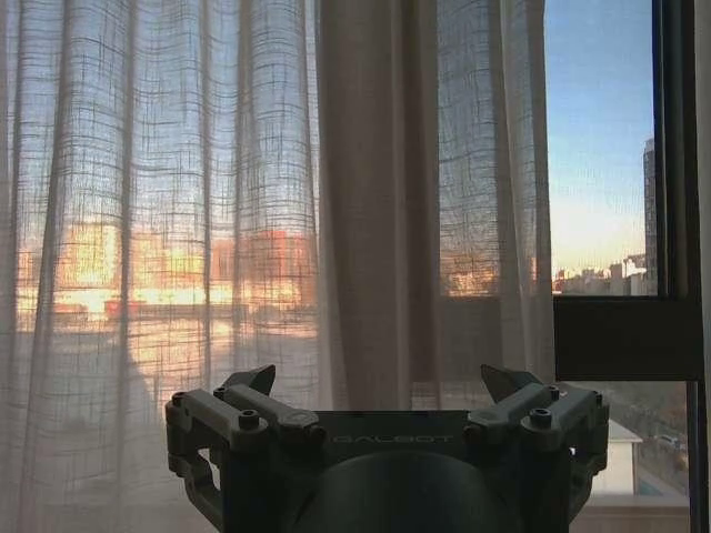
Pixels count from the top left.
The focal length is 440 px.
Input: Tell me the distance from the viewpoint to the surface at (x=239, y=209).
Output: About 1.83 m.
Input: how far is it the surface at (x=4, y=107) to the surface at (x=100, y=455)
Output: About 1.44 m.
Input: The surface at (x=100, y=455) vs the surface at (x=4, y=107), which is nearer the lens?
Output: The surface at (x=100, y=455).
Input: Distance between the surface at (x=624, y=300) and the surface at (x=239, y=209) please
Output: About 1.57 m.
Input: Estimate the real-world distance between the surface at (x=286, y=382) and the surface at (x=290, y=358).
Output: About 0.10 m.
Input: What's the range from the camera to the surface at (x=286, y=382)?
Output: About 1.70 m.
